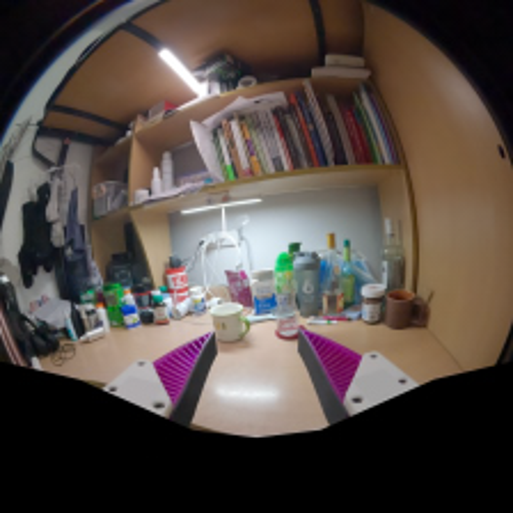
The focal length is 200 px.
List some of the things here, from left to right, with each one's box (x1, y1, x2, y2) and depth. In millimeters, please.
white glue bottle: [151, 167, 163, 195]; 674 mm
white glue bottle: [160, 151, 174, 192]; 750 mm
white mug: [211, 302, 250, 341]; 527 mm
book: [222, 119, 245, 179]; 595 mm
book: [234, 115, 263, 176]; 578 mm
book: [247, 112, 275, 174]; 573 mm
book: [289, 92, 318, 167]; 531 mm
gray shaker bottle: [293, 252, 321, 316]; 616 mm
book: [295, 92, 327, 167]; 510 mm
book: [302, 80, 334, 165]; 479 mm
clear glass bottle: [321, 234, 344, 314]; 607 mm
book: [323, 108, 348, 165]; 504 mm
book: [325, 94, 357, 165]; 469 mm
green bottle: [341, 238, 355, 309]; 641 mm
clear glass bottle: [382, 218, 405, 291]; 542 mm
brown mug: [385, 289, 428, 330]; 418 mm

